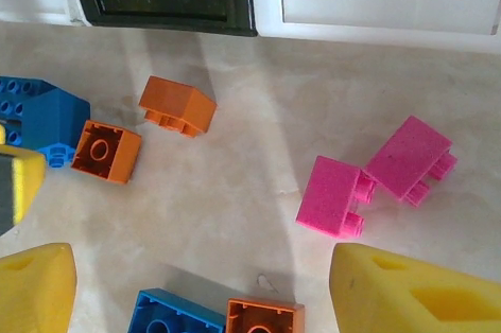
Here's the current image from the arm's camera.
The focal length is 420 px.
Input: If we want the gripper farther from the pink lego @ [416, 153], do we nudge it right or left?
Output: left
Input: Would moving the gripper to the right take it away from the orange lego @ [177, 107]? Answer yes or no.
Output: Yes.
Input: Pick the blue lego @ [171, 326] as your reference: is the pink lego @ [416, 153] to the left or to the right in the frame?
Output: right
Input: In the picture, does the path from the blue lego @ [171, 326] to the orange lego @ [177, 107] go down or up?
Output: up
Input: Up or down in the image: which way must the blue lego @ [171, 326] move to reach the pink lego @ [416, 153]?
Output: up
